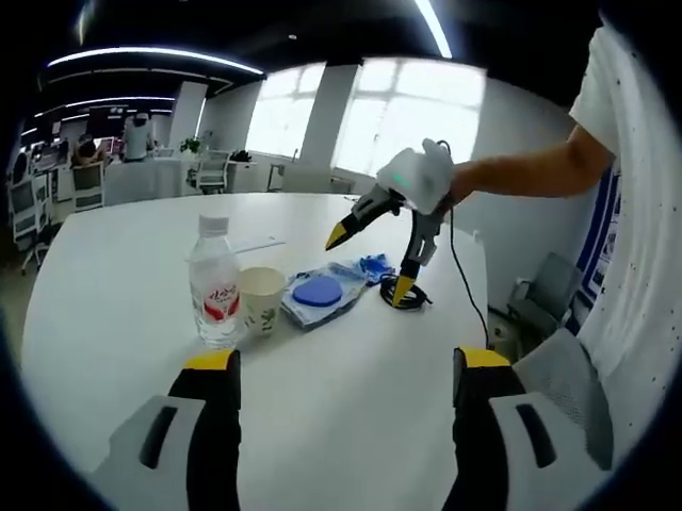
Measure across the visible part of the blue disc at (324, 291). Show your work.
Physical size ≈ 9.3 cm
Endpoints: (293, 291), (341, 291)
Apparent size = 341 - 293 = 48 px
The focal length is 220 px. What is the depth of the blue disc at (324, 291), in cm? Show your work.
Distance = focal length × physical size / apparent size = 220 × 9.3 / 48 = 42.6 cm
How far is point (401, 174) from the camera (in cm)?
21.4
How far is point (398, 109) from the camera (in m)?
2.308
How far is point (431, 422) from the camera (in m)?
0.206
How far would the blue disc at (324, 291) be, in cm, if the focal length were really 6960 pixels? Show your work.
Distance = focal length × physical size / apparent size = 6960 × 9.3 / 48 = 1348.5 cm
